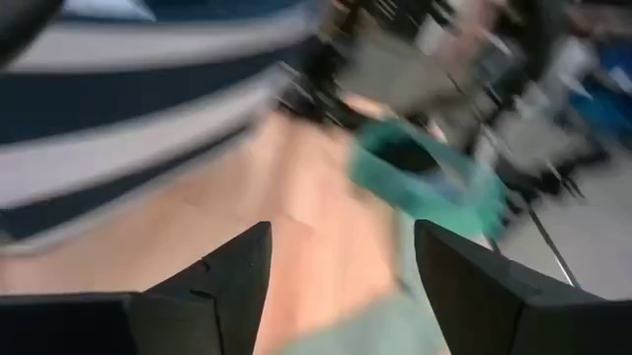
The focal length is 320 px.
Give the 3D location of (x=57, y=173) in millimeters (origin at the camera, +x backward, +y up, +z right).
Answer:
(-248, 6, -204)

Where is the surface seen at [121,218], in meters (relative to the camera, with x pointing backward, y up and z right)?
(-0.366, -0.044, -0.226)

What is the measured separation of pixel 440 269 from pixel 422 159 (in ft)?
1.879

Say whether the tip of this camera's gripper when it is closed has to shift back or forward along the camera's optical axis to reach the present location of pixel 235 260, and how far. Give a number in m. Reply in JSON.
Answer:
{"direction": "back", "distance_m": 0.035}

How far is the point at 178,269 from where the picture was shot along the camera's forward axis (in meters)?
0.343

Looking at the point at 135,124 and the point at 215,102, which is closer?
the point at 135,124

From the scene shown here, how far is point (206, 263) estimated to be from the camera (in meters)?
0.073

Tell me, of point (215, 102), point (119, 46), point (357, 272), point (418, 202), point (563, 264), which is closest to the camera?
point (119, 46)

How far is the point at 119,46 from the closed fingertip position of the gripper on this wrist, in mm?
189

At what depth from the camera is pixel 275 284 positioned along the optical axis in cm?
36.9

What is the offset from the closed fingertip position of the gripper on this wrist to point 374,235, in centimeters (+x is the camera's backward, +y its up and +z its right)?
(-37.5, -6.3, 7.6)

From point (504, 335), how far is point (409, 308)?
36.8 cm

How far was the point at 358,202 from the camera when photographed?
1.737 feet

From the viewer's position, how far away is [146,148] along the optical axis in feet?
1.006

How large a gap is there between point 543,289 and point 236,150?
1.622ft

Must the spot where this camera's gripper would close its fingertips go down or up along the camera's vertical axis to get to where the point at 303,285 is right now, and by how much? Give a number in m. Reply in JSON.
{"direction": "down", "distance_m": 0.106}

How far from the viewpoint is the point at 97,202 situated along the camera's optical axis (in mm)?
321

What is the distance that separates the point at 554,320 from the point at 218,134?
403 mm

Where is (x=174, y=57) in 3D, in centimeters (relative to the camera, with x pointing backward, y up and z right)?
(-23.4, 9.1, -10.6)

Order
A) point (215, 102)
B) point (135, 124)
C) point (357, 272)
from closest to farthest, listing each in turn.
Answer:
point (135, 124) → point (215, 102) → point (357, 272)

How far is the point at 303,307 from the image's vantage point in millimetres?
359

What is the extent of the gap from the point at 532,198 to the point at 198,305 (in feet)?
2.862

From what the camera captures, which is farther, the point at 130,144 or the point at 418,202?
the point at 418,202

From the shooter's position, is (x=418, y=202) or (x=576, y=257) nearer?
(x=418, y=202)

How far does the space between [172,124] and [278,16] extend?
0.146 metres

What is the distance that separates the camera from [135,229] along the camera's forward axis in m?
0.363

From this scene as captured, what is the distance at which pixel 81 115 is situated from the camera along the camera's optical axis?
21.9cm
